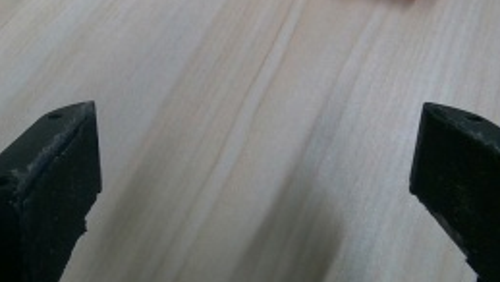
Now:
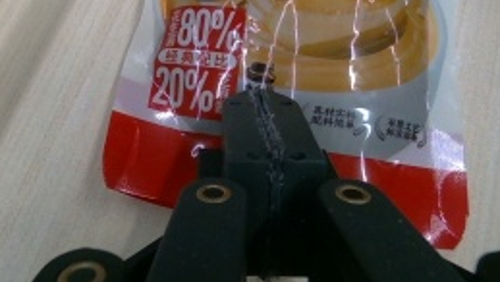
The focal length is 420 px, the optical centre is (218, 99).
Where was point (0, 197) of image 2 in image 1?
out of view
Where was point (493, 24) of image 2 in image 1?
out of view
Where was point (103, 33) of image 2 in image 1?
out of view
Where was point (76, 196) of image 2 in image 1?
out of view
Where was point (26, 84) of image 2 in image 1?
out of view
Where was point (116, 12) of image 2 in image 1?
out of view
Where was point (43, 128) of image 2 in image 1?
out of view
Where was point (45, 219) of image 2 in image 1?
out of view
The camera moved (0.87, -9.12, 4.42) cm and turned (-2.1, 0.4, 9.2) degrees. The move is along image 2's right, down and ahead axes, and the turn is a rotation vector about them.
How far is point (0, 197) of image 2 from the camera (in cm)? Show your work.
Match in image 1: out of view, so can't triangulate
Depth ≈ 10.6 cm
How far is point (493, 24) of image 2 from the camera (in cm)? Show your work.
Match in image 1: out of view, so can't triangulate
Depth ≈ 13.2 cm
